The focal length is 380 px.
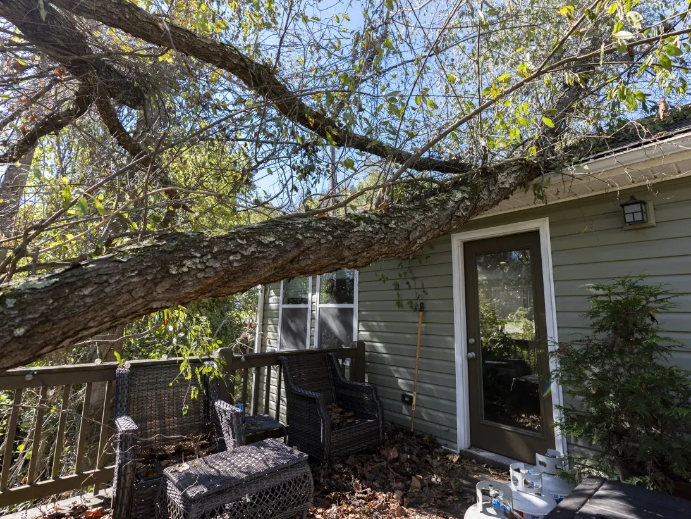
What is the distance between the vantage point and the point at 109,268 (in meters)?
1.49

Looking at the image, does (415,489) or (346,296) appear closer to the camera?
(415,489)

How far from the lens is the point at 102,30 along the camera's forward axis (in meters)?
3.15

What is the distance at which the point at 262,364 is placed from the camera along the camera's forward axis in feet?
12.9

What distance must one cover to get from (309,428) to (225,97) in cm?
317

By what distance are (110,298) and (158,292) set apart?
17 cm

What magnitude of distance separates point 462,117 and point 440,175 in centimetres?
116

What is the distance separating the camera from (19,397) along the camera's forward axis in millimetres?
2641

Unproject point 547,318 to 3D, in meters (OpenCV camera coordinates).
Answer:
(1.79, 0.52, 3.25)

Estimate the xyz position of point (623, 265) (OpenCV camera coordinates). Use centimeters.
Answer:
(220, 5, 289)

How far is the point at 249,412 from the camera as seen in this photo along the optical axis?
5.00 meters

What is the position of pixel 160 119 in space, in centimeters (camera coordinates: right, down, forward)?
(-151, -114, 314)

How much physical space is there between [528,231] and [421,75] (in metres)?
1.74

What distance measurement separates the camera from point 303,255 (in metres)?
1.96

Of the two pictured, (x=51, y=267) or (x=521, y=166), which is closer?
(x=51, y=267)

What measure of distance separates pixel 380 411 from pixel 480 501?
1658 mm

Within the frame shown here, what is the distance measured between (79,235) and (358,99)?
221 centimetres

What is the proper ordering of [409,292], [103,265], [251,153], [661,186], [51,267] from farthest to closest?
[409,292] > [251,153] > [661,186] > [51,267] > [103,265]

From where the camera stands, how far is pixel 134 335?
2768 mm

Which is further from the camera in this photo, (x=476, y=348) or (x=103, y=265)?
(x=476, y=348)

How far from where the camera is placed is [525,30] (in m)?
3.70

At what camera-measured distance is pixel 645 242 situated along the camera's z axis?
280cm

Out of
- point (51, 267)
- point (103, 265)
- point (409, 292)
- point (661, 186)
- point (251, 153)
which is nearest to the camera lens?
point (103, 265)
